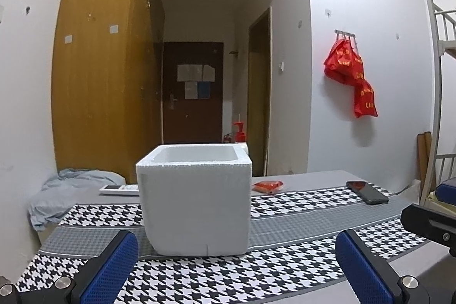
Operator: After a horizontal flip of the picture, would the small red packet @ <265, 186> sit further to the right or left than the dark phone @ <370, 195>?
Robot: right
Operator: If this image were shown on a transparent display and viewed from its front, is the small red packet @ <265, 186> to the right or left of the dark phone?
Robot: left
